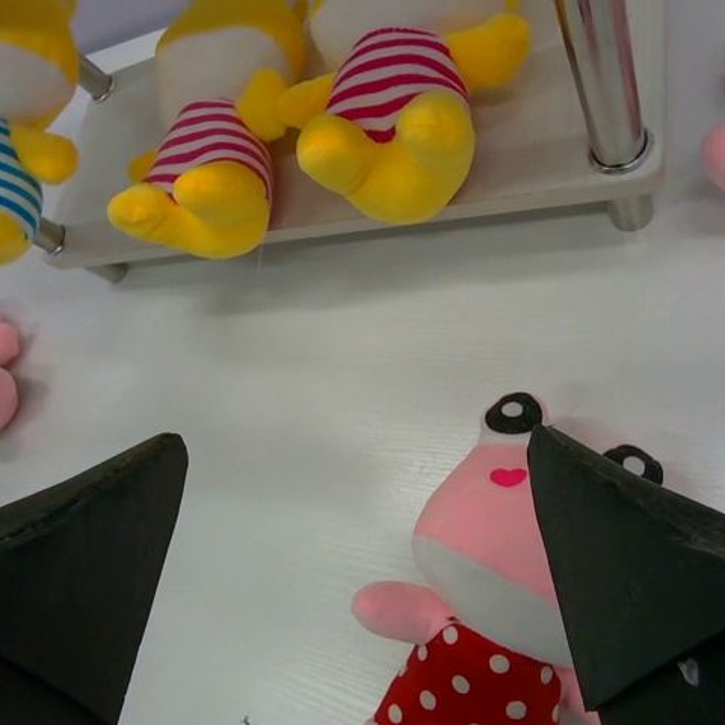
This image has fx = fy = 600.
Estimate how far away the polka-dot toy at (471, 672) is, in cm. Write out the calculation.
Physical size ≈ 6.9 cm
Edges: (402, 672), (555, 672)
Size in pixels = 555 - 402 = 153 px
Depth = focal length × physical size / size in pixels = 600 × 6.9 / 153 = 27.1 cm
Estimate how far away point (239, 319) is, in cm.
47.9
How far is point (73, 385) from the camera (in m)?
0.55
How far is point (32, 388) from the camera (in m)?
0.58
